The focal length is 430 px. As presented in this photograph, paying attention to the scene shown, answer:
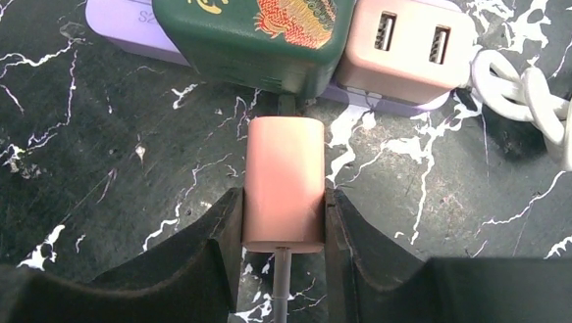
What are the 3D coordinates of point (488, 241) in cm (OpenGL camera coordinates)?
(10.1, -4.0, -20.7)

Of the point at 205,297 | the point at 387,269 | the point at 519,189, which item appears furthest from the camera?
the point at 519,189

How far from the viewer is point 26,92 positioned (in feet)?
0.697

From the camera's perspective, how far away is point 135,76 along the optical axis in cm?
21.1

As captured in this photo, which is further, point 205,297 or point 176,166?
point 176,166

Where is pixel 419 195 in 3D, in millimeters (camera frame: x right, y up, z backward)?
(66, -17, -208)

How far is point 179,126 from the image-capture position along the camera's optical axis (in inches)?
8.29

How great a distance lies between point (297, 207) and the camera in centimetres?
13.3

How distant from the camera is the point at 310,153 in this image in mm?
139

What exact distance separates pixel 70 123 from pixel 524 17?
232 mm

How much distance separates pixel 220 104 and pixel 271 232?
0.097 meters

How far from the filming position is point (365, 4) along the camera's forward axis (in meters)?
0.132

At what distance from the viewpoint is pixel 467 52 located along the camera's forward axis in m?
0.132

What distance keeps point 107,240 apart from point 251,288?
0.074 metres

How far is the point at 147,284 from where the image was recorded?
0.071 m

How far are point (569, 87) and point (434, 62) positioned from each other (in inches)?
4.68

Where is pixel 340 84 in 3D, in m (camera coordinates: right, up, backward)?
(0.023, 0.032, -0.175)

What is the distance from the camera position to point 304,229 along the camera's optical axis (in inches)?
5.17

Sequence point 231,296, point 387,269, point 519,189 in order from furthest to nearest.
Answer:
1. point 519,189
2. point 231,296
3. point 387,269

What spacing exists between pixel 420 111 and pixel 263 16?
9.7 cm

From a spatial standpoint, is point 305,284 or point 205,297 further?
point 305,284

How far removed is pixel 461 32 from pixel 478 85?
0.197 ft

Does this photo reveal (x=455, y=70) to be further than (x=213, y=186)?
No
